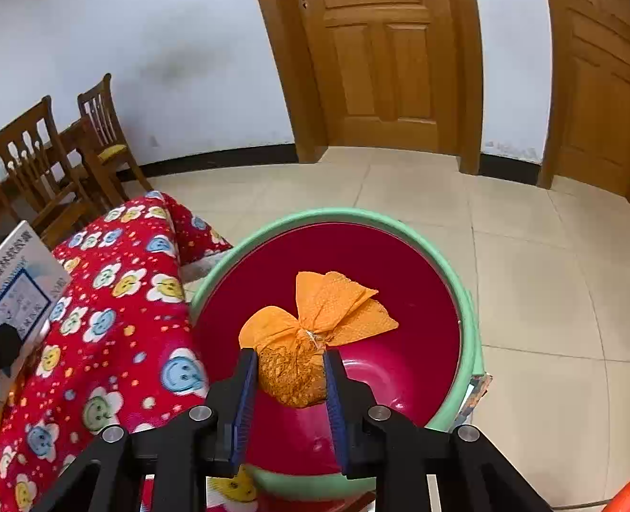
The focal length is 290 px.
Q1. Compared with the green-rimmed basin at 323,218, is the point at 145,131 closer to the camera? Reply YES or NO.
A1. NO

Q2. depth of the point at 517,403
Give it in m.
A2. The point at 517,403 sits about 0.544 meters away.

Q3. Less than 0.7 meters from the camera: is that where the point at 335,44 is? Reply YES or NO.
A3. NO

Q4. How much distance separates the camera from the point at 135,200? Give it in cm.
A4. 37.6 centimeters or so.

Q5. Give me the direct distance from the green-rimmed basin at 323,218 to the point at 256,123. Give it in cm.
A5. approx 151.1 centimeters

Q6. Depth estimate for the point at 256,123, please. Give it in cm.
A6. Roughly 156.3 centimeters.

